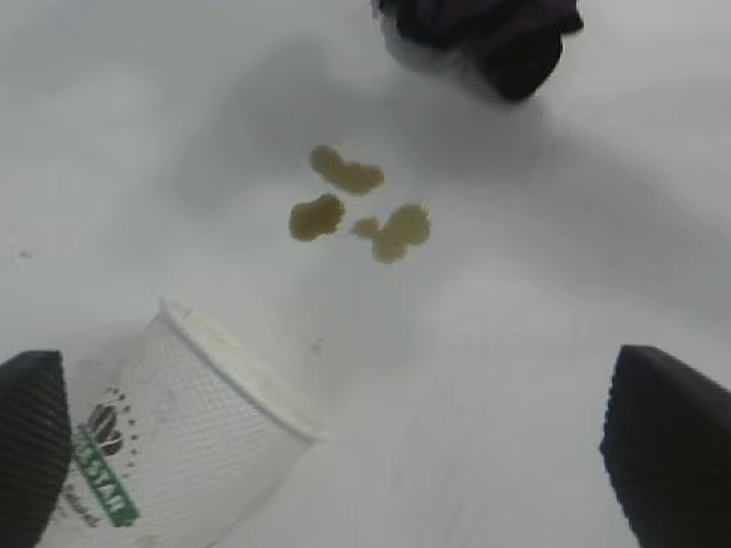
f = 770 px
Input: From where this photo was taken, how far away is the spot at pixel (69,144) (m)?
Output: 0.379 m
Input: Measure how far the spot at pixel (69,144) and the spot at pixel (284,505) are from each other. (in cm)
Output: 20.2 cm
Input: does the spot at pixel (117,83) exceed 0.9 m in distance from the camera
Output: nope
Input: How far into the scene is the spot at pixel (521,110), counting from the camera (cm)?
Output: 40.7 cm
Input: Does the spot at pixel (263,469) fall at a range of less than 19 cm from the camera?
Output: nope
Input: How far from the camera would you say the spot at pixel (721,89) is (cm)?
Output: 42.6 cm
